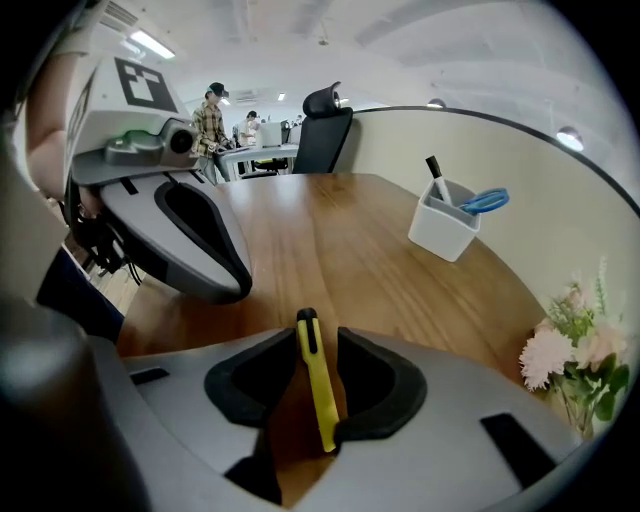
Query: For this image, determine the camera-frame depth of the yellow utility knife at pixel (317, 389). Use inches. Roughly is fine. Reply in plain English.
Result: The depth of the yellow utility knife at pixel (317, 389) is 3 in.
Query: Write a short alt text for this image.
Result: Two grippers at a wooden table in an office, one with a yellow tool between its jaws.
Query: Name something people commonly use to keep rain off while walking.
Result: An umbrella
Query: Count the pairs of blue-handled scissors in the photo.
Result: There is one pair of blue-handled scissors.
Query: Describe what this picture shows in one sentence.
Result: A wide-angle view over a gripper's black-tipped jaws shows a yellow and black tool between them above a wooden table, with another gripper on the left, a white holder and flowers on the right, and people in an office-like room behind.
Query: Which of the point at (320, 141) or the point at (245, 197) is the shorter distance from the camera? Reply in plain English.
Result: From the camera's viewpoint, the closer of the point at (320, 141) and the point at (245, 197) is the point at (245, 197).
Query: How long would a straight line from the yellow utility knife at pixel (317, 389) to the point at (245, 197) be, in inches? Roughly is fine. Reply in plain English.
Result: The segment joining the yellow utility knife at pixel (317, 389) and the point at (245, 197) has a length of 15 in.
